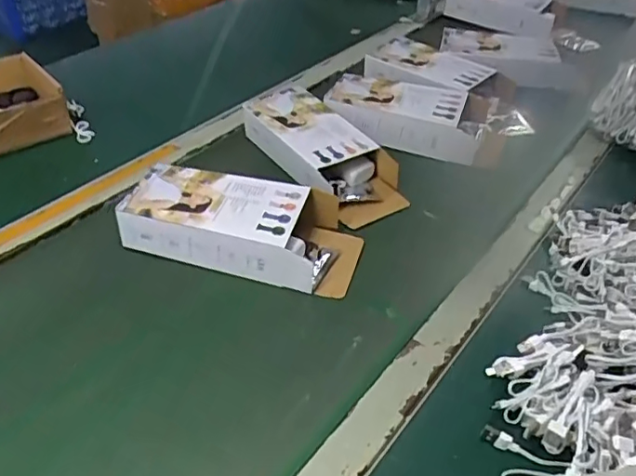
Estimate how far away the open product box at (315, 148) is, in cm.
74.7
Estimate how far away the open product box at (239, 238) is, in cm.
62.6
